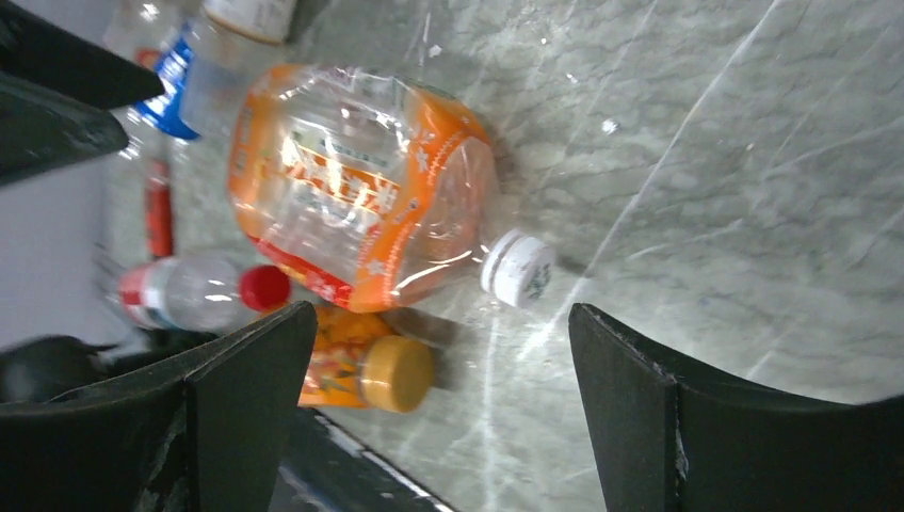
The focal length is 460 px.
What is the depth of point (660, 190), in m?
0.19
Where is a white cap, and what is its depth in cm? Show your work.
Location: (516, 271)
Opposite edges: (501, 300), (534, 238)
Span in pixels = √((534 - 501)² + (300 - 238)²) = 70 px
True span ≈ 2.8 cm
Distance = focal length × true span / span in pixels = 460 × 2.8 / 70 = 18.4 cm
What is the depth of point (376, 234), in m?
0.23
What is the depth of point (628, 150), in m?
0.20
